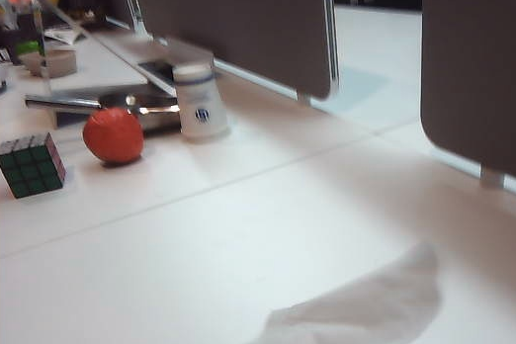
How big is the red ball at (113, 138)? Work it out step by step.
Actual size ≈ 7.5 cm
Endpoints: (113, 107), (113, 164)
Apparent size = 164 - 107 = 57 px
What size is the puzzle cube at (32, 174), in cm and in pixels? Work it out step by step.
Actual size ≈ 7.2 cm
Endpoints: (23, 138), (38, 194)
Apparent size = sqrt((38 - 23)^2 + (194 - 138)^2) = 58 px
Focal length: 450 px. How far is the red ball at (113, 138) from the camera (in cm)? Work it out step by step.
Distance = focal length * actual size / apparent size = 450 * 7.5 / 57 = 59.2 cm
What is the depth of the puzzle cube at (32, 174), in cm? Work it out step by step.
Distance = focal length * actual size / apparent size = 450 * 7.2 / 58 = 55.9 cm
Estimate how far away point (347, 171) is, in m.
0.539
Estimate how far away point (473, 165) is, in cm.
51.8
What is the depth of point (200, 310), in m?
0.355
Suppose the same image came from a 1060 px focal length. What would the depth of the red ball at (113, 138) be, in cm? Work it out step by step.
Distance = focal length * actual size / apparent size = 1060 * 7.5 / 57 = 139.5 cm
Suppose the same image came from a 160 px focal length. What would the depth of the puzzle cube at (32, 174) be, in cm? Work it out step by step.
Distance = focal length * actual size / apparent size = 160 * 7.2 / 58 = 19.9 cm
